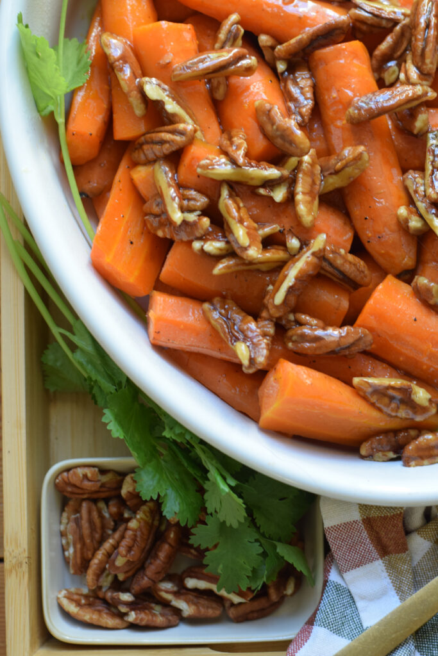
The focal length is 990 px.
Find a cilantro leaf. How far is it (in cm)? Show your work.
Position in the image: (229, 551)
Edges: (206, 518), (249, 580)
Size in pixels = sqrt((249 - 206)**2 + (580 - 518)**2) = 75 px
Real size ~ 3.1 cm
Depth = focal length * real size / size in pixels = 990 * 3.1 / 75 = 40.9 cm
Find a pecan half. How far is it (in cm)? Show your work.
Position in the image: (328, 340)
Edges: (284, 339), (372, 340)
Size in pixels = sqrt((372 - 284)**2 + (340 - 339)**2) = 88 px
Real size ~ 3.2 cm
Depth = focal length * real size / size in pixels = 990 * 3.2 / 88 = 36.0 cm
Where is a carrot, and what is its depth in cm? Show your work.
Position in the image: (376, 138)
Edges: (335, 45), (398, 271)
Size in pixels = sqrt((398 - 335)**2 + (271 - 45)**2) = 235 px
Real size ~ 8.7 cm
Depth = focal length * real size / size in pixels = 990 * 8.7 / 235 = 36.7 cm
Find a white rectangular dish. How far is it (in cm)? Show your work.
Position in the image: (185, 629)
Edges: (42, 560), (309, 613)
Size in pixels = sqrt((309 - 42)**2 + (613 - 560)**2) = 272 px
Real size ~ 11.5 cm
Depth = focal length * real size / size in pixels = 990 * 11.5 / 272 = 41.9 cm
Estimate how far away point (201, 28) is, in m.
0.38
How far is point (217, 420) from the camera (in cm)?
35.9
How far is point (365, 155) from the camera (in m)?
0.35
